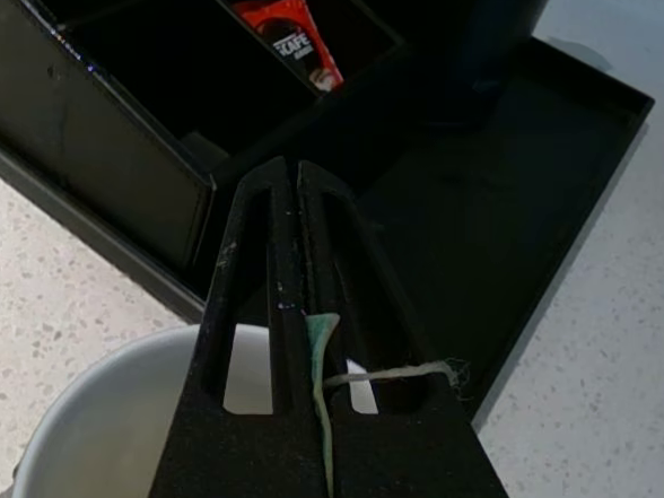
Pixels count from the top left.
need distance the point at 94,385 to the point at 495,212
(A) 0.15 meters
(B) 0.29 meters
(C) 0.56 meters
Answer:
B
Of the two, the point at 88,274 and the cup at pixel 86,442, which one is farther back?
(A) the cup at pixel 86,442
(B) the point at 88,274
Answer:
B
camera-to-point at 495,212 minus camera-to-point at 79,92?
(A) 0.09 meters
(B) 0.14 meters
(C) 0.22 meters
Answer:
B
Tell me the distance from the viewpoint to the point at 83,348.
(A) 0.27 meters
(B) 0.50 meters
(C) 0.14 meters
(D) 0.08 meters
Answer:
A
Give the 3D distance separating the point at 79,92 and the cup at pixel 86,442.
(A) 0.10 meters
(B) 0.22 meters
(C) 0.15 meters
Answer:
C
